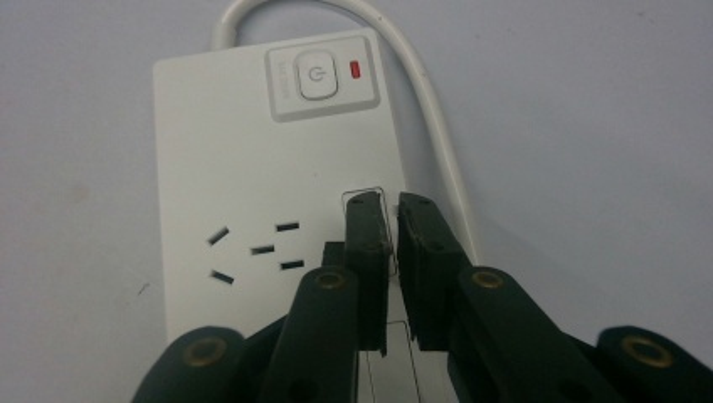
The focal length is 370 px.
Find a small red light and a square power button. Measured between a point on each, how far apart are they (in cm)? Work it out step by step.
Small red light: at (355, 62), depth ≈ 12.9 cm
Square power button: at (318, 88), depth ≈ 12.7 cm
Gap in the image plane ≈ 1.6 cm
Depth gap = 12.9 − 12.7 = 0.2 cm
Total distance = √(gap in the image plane² + depth gap²) = √(1.6² + 0.2²) = 1.6 cm
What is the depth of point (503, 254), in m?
0.14
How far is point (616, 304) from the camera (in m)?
0.14
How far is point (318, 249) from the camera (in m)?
0.12
